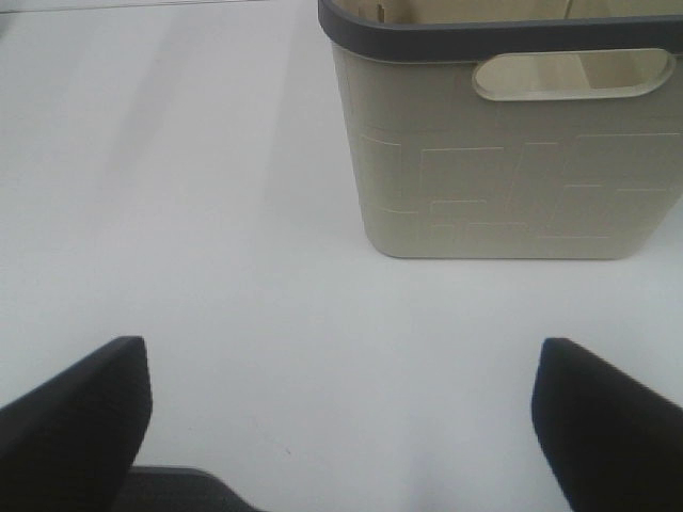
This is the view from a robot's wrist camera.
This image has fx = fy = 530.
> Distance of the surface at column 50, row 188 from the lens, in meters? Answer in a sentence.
In camera coordinates, the surface at column 50, row 188 has a depth of 0.424 meters.
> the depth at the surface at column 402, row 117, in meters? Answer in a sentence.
The surface at column 402, row 117 lies at roughly 0.234 meters from the camera.
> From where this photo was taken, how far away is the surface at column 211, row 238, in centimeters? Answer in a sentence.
The depth of the surface at column 211, row 238 is 38.1 centimeters.
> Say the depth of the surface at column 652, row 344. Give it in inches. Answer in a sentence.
The camera sees the surface at column 652, row 344 at a depth of 12.1 inches.
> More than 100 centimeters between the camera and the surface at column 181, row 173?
nope
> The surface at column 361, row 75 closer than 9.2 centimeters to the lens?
nope
